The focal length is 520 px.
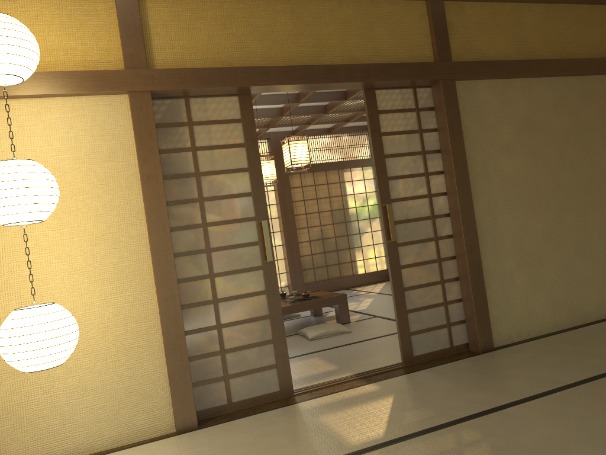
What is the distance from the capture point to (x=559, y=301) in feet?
15.1

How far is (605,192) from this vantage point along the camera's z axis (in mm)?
4867

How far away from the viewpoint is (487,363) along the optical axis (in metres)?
3.90

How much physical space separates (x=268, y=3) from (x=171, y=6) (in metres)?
0.70

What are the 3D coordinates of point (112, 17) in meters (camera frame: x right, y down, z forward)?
(-1.25, -1.37, 3.44)

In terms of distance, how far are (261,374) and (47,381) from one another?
4.56ft

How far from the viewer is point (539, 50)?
185 inches

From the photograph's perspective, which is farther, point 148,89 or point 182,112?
point 182,112

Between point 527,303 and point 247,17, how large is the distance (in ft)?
10.6

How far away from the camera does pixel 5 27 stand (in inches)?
97.0

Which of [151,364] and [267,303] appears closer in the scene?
[151,364]

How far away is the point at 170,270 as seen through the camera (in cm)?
343

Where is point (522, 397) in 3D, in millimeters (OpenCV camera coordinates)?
(1313, 1013, 3135)

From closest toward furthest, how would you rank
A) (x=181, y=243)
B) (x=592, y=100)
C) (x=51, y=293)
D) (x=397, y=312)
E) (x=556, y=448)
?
(x=556, y=448)
(x=51, y=293)
(x=181, y=243)
(x=397, y=312)
(x=592, y=100)

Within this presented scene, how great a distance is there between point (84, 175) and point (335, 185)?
22.3 feet

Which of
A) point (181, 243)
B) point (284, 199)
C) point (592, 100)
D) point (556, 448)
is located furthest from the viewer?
point (284, 199)

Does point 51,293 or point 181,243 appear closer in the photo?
point 51,293

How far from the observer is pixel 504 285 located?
441cm

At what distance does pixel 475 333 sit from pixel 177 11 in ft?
10.9

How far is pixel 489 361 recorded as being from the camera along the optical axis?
12.9 feet

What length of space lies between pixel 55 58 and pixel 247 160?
4.57 ft

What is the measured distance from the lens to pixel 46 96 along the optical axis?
3263 millimetres

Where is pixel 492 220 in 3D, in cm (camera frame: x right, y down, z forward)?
(159, -6, 440)
